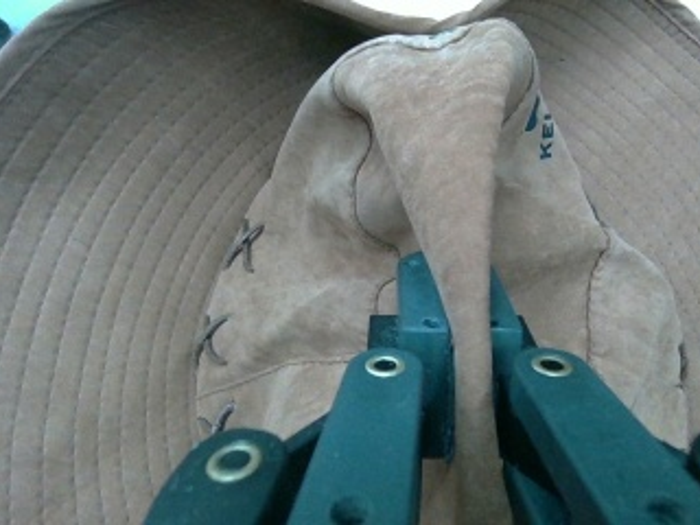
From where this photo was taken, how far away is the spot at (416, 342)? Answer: 8.4 cm
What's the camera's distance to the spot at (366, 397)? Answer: 6.9 cm
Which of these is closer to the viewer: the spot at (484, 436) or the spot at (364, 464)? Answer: the spot at (364, 464)
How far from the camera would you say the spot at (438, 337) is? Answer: 8.4 cm
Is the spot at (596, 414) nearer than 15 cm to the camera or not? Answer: yes
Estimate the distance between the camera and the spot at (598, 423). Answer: 6.0 cm
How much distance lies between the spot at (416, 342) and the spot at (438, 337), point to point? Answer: 0.4 cm
